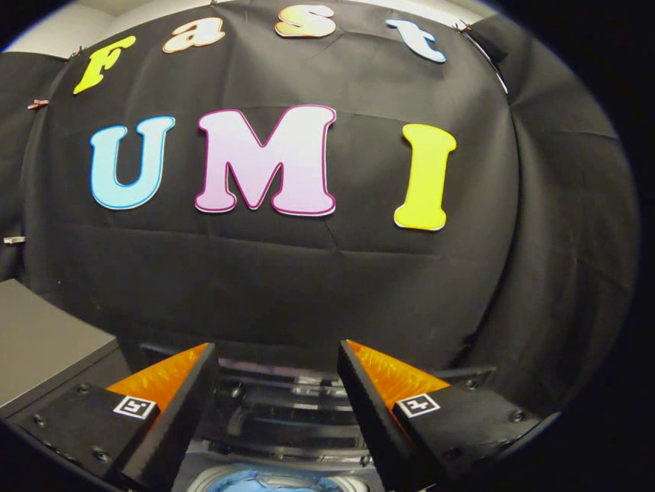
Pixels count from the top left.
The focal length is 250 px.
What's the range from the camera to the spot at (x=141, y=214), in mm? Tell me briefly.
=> About 555 millimeters.
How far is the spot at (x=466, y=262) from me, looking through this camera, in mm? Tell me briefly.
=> It's 740 millimeters away.
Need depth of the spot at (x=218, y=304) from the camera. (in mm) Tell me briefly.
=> 635 millimeters or so.
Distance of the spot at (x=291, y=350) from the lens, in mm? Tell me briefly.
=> It's about 699 millimeters away.
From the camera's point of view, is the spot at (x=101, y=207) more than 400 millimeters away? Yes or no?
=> Yes.
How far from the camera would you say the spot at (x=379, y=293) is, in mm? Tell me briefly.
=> It's about 707 millimeters away.
